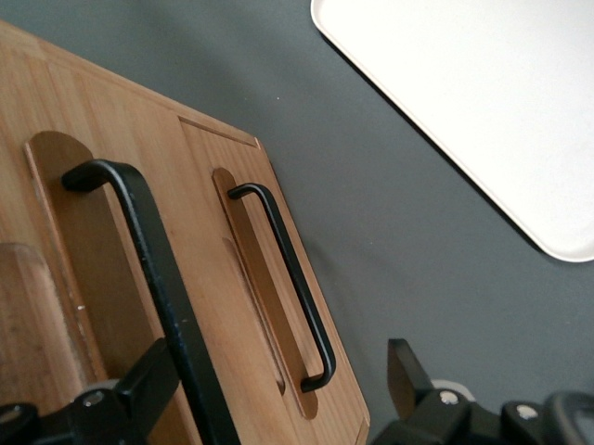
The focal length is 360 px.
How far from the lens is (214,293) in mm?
218

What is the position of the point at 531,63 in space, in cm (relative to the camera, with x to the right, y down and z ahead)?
(21.6, -15.0, 33.2)

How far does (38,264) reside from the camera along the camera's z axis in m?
0.127

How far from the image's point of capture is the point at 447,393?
95mm

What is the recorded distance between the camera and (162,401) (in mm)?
125

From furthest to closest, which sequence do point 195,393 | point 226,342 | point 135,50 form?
1. point 135,50
2. point 226,342
3. point 195,393

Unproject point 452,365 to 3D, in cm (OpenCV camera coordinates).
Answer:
(15.7, 14.8, 36.8)

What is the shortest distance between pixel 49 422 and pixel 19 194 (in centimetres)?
8.0

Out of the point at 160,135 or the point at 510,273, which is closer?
the point at 160,135

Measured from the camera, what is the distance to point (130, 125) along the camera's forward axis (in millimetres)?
201

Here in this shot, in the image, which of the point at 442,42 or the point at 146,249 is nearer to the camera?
the point at 146,249

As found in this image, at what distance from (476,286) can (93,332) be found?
34.0 cm

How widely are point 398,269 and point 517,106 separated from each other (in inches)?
7.70

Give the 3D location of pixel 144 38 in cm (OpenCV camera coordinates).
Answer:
(-20.5, -24.2, 46.4)

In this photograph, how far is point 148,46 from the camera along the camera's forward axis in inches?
18.21

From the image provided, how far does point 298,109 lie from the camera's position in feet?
1.335

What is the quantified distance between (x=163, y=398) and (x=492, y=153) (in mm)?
348

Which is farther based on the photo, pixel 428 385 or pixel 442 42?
pixel 442 42

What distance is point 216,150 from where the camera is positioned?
11.55 inches

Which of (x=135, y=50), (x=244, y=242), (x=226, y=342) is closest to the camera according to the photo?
(x=226, y=342)

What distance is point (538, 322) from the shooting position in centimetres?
34.2

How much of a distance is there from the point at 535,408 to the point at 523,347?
1.030 feet

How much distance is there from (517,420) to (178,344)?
0.103 m
